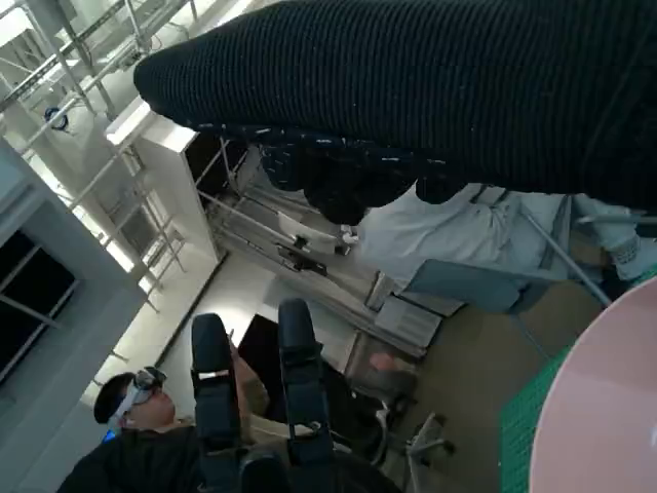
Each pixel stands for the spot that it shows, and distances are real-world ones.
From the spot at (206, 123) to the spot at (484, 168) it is 61 millimeters.
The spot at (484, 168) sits 78 millimeters from the camera.
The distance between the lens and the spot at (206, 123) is 94 millimeters.
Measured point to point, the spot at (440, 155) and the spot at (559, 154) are 20 millimeters apart.
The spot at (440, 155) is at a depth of 78 millimeters.
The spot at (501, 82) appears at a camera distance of 70 millimeters.
